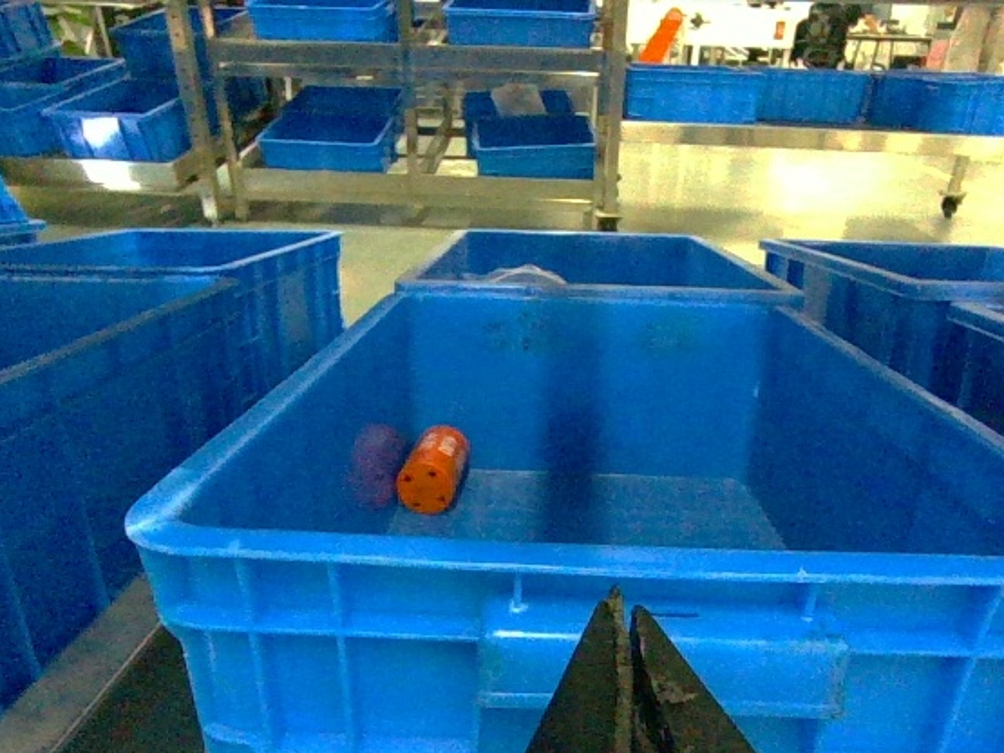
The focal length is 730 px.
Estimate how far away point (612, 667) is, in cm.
8.3
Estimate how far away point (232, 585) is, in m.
0.210
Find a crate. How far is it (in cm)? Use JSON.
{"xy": [881, 294], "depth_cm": 68.4}
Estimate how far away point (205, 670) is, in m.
0.228
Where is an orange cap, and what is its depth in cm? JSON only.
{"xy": [433, 471], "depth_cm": 53.9}
